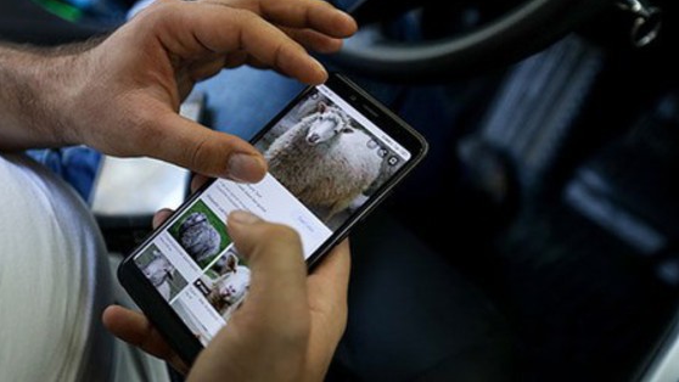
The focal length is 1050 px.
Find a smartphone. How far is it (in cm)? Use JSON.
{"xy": [293, 191], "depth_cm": 50.4}
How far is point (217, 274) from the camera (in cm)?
49.3
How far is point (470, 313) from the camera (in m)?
0.560
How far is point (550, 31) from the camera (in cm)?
50.0
